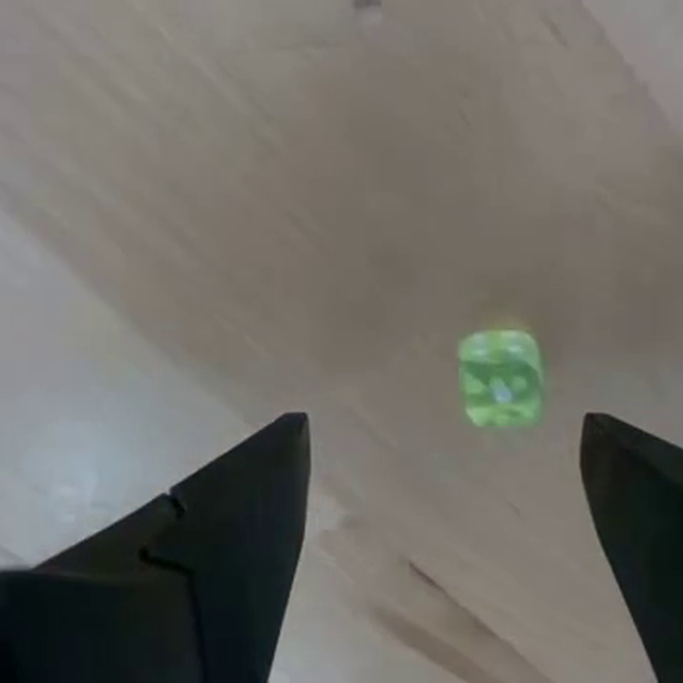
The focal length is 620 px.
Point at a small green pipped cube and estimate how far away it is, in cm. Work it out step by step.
Location: (497, 353)
Opposite edges: (500, 330), (500, 426)
Apparent size = 426 - 330 = 96 px
True size ≈ 1.8 cm
Depth = focal length * true size / apparent size = 620 * 1.8 / 96 = 11.6 cm
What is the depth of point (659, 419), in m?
0.12
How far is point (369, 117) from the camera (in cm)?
10.1
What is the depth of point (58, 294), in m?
0.12
